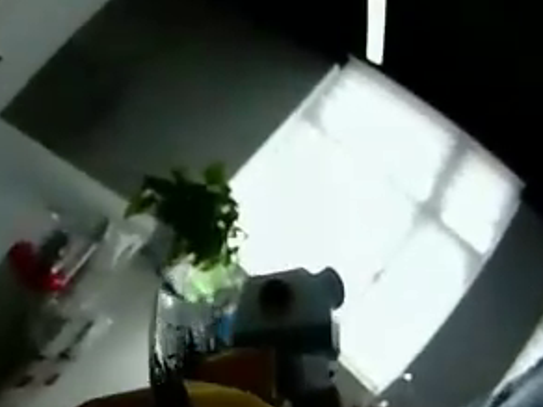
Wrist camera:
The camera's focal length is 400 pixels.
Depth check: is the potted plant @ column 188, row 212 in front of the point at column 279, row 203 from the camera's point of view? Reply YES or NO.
YES
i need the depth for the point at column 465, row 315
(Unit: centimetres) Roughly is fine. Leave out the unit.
233
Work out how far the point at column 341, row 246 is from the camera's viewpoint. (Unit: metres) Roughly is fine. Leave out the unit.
2.57
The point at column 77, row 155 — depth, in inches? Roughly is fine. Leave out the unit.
113
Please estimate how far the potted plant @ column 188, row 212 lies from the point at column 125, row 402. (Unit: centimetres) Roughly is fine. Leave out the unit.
114
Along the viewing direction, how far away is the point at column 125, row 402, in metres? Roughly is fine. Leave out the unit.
0.09
